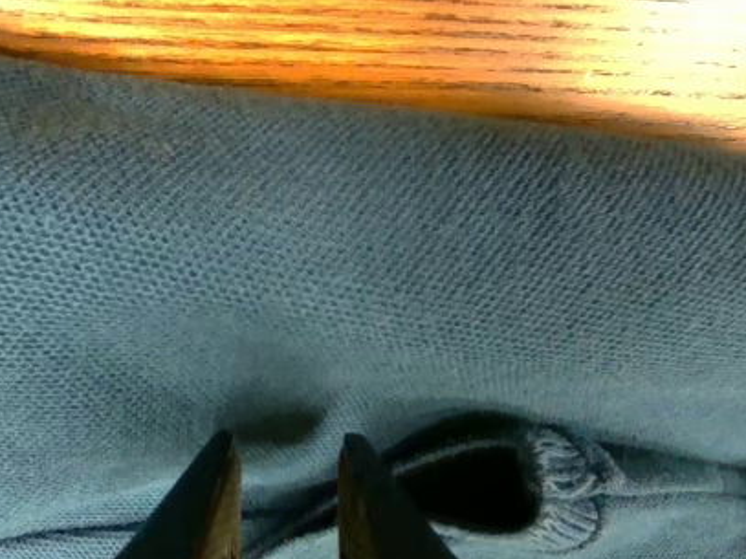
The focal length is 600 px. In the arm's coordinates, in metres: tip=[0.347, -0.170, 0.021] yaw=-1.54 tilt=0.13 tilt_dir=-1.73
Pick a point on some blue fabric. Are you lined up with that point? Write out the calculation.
Blue fabric: at (59, 268)
Going straight down, the gripper lands at: (285, 442)
Offset right in the picture ≈ -0.027 m
Offset up in the picture ≈ 0.041 m
Picture right, in the arm's axes = (cos(yaw), sin(yaw)) = (cos(-1.54), sin(-1.54)) = (0.031, -1.000)
Picture up, in the arm's axes = (-sin(yaw), cos(yaw)) = (1.000, 0.031)
Move = offset right × picture right + offset up × picture up = -0.027 × (0.031, -1.000) + 0.041 × (1.000, 0.031) = (0.040, 0.028) m
Goal = tip + move = (0.347, -0.170) + (0.040, 0.028) = (0.387, -0.142) m
Length of the move = √(0.040² + 0.028²) = 0.049 m
Lined up (within 0.02 m)? 0.049 ≥ 0.02, so no
